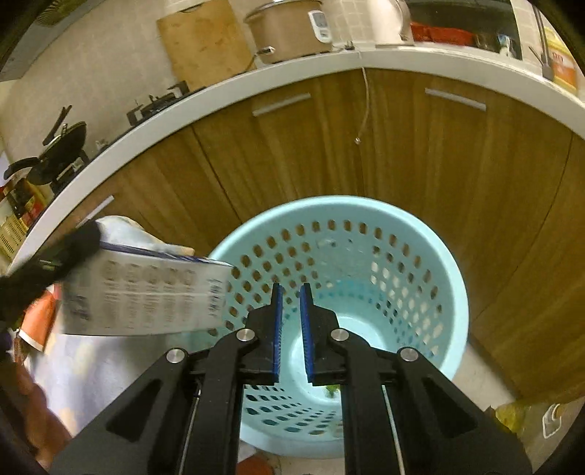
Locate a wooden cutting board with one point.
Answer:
(204,44)

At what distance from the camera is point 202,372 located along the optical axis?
6.2 cm

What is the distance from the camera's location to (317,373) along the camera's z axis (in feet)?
0.21

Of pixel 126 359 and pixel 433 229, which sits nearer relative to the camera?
pixel 126 359

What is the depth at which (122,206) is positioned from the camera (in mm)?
404

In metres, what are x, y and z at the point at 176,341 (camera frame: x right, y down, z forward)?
(-0.113, 0.102, 0.183)

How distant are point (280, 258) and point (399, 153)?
0.46 metres

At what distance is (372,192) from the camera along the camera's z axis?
716mm

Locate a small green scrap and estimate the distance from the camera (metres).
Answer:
(332, 392), 0.258 metres

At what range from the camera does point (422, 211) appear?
56.6 cm

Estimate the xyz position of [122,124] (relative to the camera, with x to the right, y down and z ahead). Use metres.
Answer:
(-0.736, -0.492, 0.679)

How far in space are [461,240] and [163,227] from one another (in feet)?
2.46

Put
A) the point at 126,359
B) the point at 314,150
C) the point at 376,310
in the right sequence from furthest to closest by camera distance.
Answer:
1. the point at 314,150
2. the point at 376,310
3. the point at 126,359

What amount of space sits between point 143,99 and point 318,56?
0.77 meters

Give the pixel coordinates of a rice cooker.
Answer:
(289, 29)

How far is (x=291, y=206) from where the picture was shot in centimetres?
27.9

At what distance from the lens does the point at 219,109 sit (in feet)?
1.29

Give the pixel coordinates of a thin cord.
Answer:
[367,97]

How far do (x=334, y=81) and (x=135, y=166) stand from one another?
1.630 ft

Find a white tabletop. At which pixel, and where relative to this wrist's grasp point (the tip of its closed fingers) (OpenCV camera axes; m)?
(226, 90), offset (-0.132, -0.332, 0.239)

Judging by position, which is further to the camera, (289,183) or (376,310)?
(289,183)

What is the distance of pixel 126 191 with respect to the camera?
39.2cm
